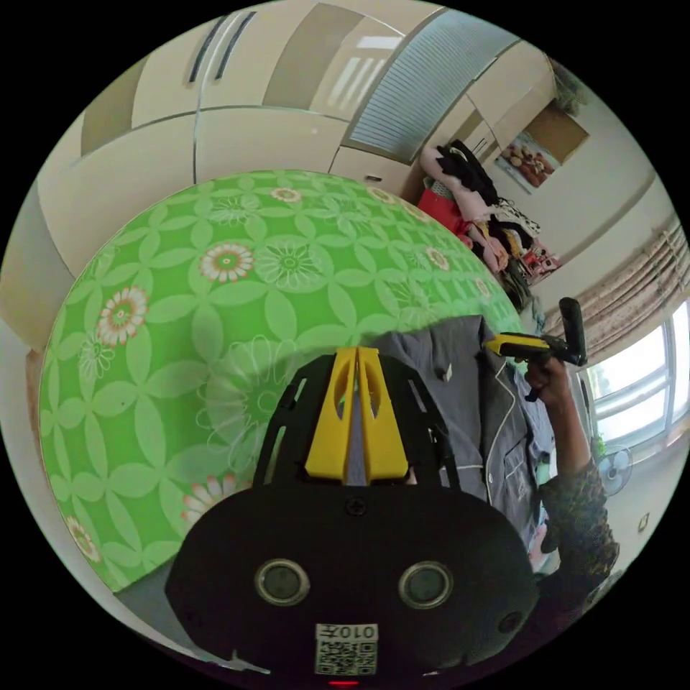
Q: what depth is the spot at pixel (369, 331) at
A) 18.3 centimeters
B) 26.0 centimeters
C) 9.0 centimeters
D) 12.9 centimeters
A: B) 26.0 centimeters
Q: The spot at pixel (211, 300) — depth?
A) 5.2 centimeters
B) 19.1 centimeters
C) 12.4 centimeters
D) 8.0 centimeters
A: B) 19.1 centimeters
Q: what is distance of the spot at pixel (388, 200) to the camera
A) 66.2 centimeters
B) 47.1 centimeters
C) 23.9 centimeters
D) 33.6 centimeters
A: B) 47.1 centimeters
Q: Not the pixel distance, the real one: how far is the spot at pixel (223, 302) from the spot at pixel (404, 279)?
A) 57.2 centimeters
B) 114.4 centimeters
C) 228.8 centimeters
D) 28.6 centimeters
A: D) 28.6 centimeters
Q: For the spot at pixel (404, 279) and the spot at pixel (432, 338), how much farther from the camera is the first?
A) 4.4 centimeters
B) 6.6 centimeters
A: A) 4.4 centimeters
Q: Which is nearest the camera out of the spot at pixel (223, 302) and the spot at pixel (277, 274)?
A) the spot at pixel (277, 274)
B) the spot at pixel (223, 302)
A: B) the spot at pixel (223, 302)
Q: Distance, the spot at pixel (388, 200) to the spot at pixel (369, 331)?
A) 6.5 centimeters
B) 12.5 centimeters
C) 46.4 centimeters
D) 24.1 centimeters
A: C) 46.4 centimeters
